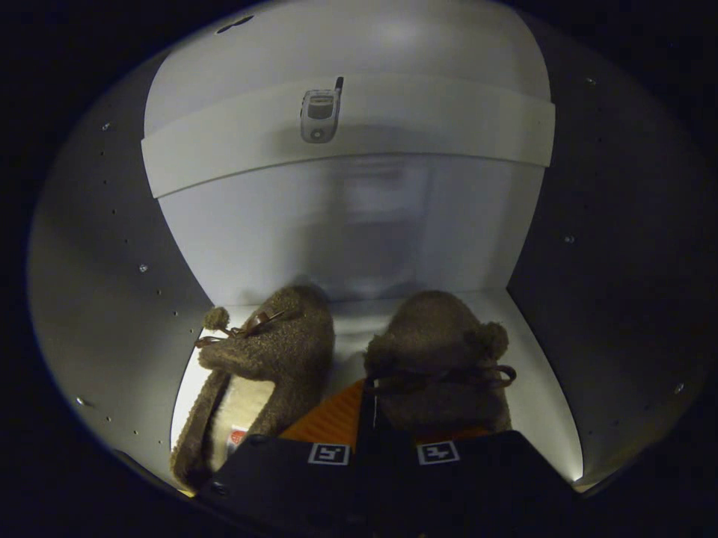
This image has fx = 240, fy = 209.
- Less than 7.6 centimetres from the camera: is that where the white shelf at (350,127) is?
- No
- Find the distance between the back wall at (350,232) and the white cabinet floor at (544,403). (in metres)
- My estimate is 0.214 metres.
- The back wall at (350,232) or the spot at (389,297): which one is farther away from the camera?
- That's the spot at (389,297).
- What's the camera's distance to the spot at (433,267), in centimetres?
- It's about 20.5 centimetres away.
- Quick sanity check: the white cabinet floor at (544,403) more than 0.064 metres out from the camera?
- Yes
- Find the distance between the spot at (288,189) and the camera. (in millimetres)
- The spot at (288,189) sits about 157 millimetres away.
